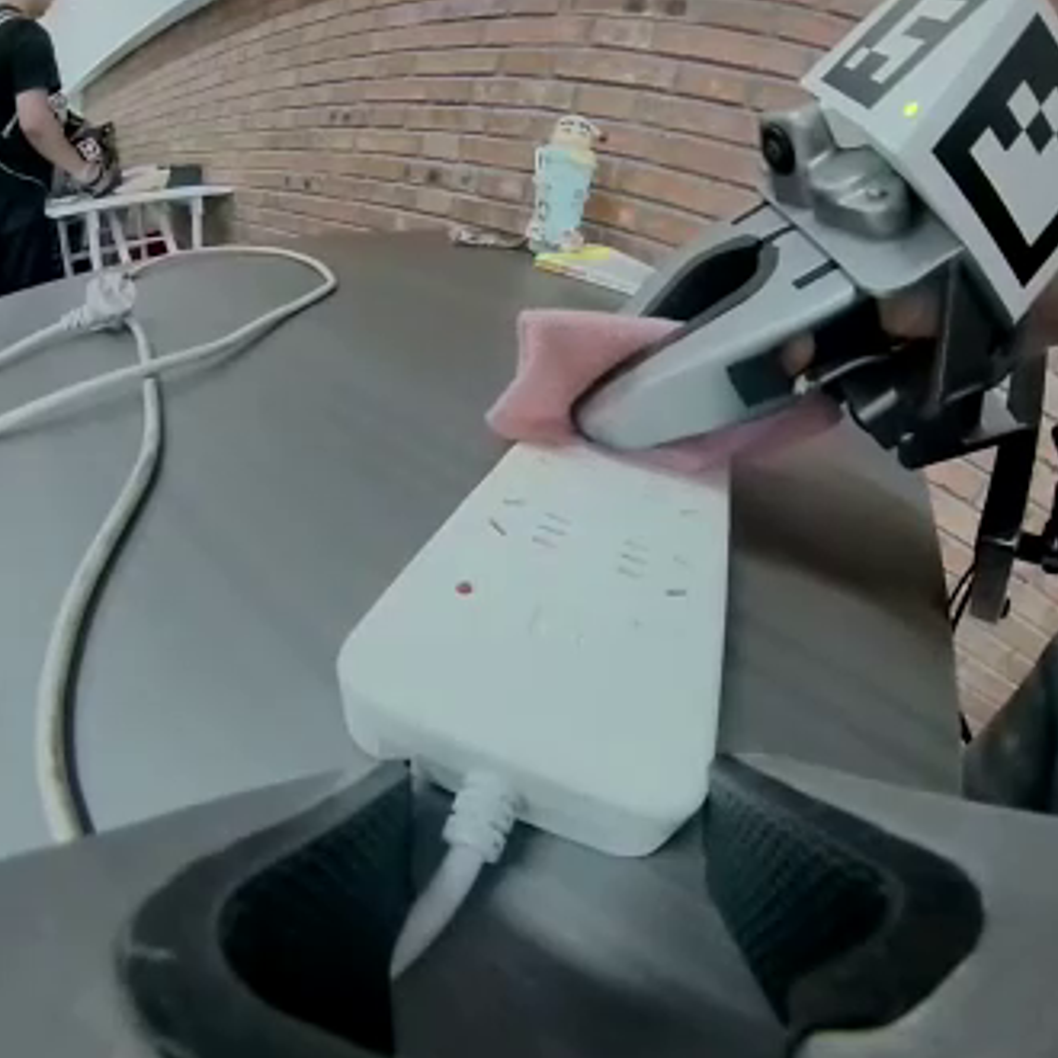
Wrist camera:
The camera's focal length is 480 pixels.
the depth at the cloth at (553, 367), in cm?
roughly 16.2 centimetres
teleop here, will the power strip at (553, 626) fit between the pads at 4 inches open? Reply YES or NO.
YES
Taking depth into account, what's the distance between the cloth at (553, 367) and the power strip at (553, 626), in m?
roughly 0.093 metres
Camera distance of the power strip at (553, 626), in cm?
roughly 11.4 centimetres
